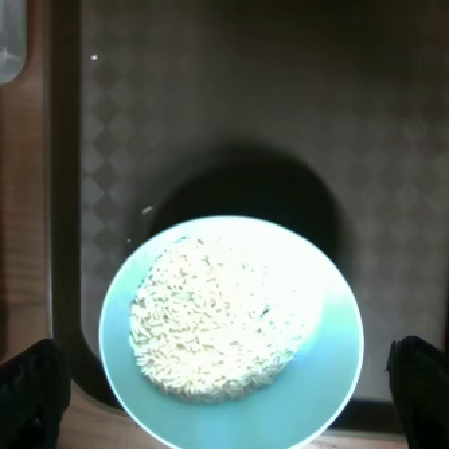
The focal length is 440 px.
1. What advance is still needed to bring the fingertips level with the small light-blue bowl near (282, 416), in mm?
79
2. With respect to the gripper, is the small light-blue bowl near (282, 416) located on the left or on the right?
right
